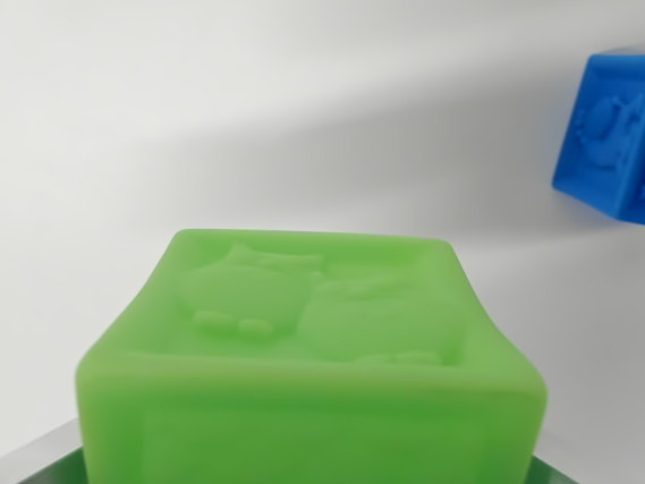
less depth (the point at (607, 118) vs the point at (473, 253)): the point at (607, 118)
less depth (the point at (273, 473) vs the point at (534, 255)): the point at (273, 473)
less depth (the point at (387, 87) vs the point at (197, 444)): the point at (197, 444)
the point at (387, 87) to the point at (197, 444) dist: 17.7 centimeters
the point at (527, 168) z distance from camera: 23.3 centimeters
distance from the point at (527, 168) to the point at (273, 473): 19.1 centimeters
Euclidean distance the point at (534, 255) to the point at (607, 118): 6.3 centimeters
